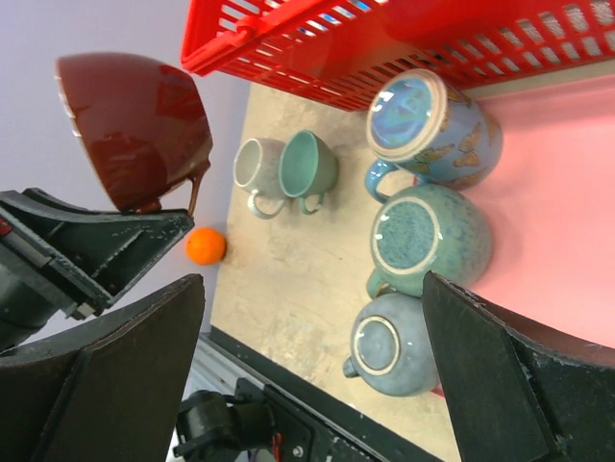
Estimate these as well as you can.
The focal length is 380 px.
- In a straight line, is the handle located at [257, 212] within 20 cm of where the gripper's fingertips are? Yes or no?
- No.
- Taking the handle as the reference, is the red mug located at [135, 110] closer or farther from the camera's point of view?
- Closer.
- To drag the red mug located at [135, 110] across to the rounded teal glazed mug located at [428, 228], does it go up or down in the image?
- Down.
- which direction does the handle need to be dragged to reach the rounded teal glazed mug located at [428, 228], right or left?
- Right.
